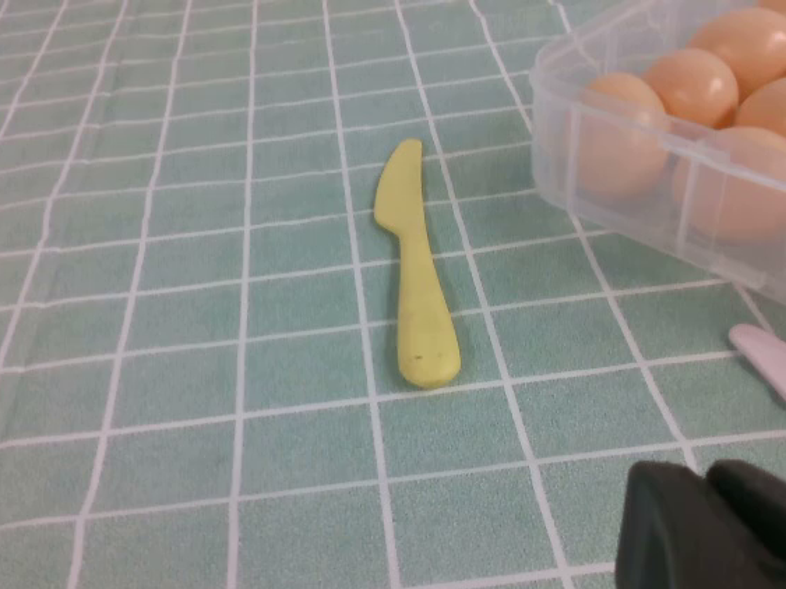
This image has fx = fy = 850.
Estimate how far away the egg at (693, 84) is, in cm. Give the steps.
Actual size ≈ 3.9 cm
Edge pixels: (646, 72), (738, 97)
Size in pixels = √((738 - 646)² + (97 - 72)²) = 95 px
Depth = focal length × actual size / size in pixels = 850 × 3.9 / 95 = 34.9 cm
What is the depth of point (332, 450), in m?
0.282
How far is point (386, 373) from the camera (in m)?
0.306
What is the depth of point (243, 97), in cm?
48.8
